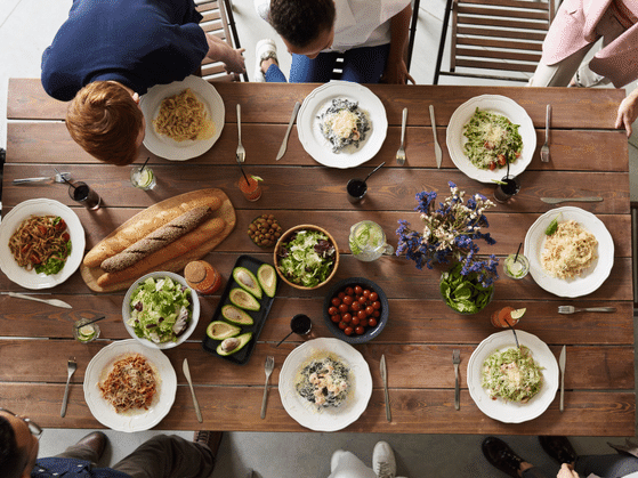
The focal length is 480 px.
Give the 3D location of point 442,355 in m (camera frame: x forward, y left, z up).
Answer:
(1.98, -0.52, -0.49)

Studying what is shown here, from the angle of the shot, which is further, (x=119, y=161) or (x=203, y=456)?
(x=203, y=456)

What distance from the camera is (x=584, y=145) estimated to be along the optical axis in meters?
2.04

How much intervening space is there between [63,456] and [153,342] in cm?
99

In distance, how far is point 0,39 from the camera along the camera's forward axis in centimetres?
355

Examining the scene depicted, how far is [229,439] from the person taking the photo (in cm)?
306

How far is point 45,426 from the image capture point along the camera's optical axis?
2066mm

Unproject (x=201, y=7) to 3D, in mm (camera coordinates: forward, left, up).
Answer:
(2869, 687, 1366)

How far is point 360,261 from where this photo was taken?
2.04 meters

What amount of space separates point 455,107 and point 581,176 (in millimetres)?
626

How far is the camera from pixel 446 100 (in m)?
2.12

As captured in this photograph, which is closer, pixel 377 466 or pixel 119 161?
pixel 119 161

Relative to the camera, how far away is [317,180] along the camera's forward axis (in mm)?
2112

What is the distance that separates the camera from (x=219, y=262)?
6.83 feet

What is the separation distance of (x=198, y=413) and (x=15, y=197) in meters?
1.24

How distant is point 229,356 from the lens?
2.00m

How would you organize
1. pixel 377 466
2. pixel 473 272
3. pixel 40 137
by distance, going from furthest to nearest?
pixel 377 466
pixel 40 137
pixel 473 272

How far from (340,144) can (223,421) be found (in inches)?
49.7

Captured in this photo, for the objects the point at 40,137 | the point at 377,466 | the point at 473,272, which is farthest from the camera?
the point at 377,466

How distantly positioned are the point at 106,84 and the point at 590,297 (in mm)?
2083

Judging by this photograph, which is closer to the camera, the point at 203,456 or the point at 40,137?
the point at 40,137

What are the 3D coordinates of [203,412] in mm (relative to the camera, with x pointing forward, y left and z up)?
(2016, 474, -719)

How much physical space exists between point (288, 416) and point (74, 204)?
4.30 feet
